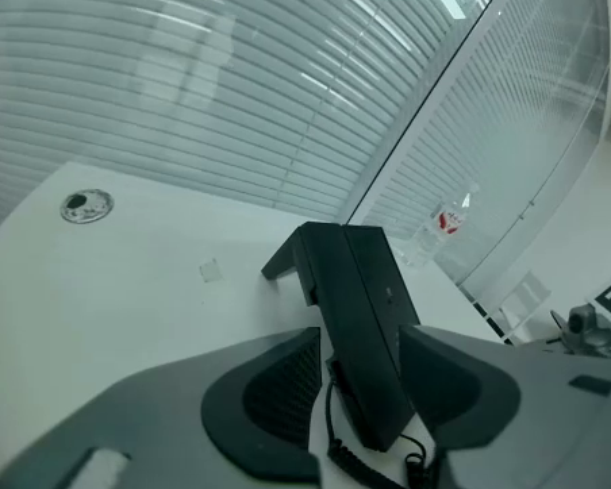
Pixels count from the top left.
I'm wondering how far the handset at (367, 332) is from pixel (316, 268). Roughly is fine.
~7 centimeters
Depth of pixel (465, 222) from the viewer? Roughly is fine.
~62 centimeters
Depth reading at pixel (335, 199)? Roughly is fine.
~43 centimeters
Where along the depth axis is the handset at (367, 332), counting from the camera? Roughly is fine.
~15 centimeters
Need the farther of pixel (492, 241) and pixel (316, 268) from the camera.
pixel (492, 241)
